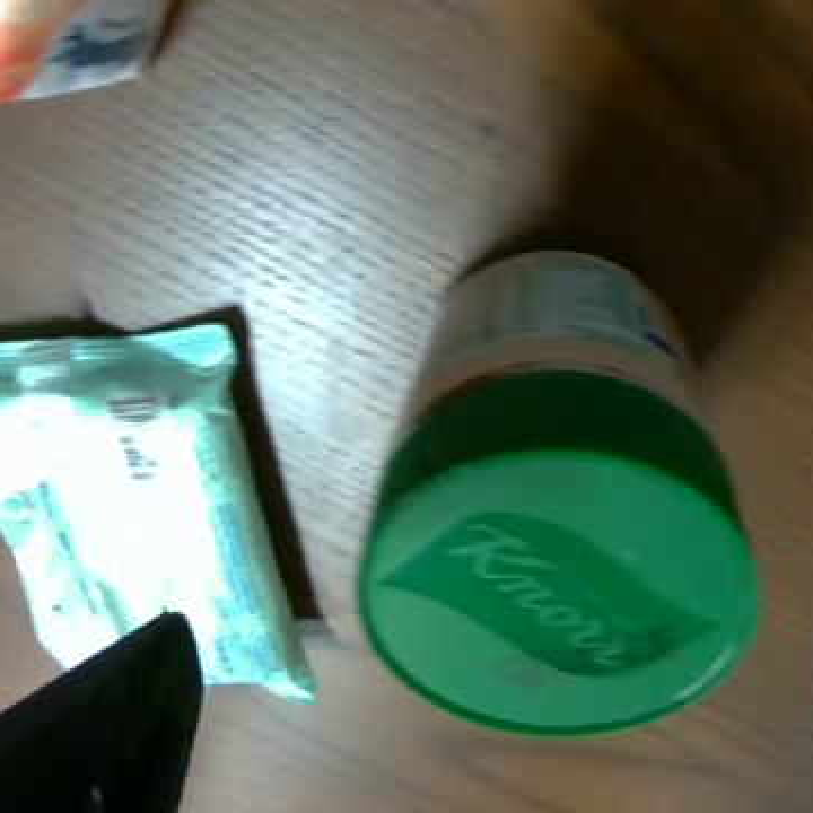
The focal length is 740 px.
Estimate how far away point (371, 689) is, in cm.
26.5
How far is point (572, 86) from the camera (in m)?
0.156
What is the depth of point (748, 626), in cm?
11.9
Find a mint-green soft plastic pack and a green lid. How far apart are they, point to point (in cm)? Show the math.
Mint-green soft plastic pack: pixel (89, 427), depth ≈ 18.9 cm
Green lid: pixel (561, 590), depth ≈ 11.7 cm
Difference in the image plane ≈ 11.8 cm
Depth difference = 18.9 − 11.7 = 7.2 cm
Distance = √(difference in the image plane² + depth difference²) = √(11.8² + 7.2²) = 13.8 cm
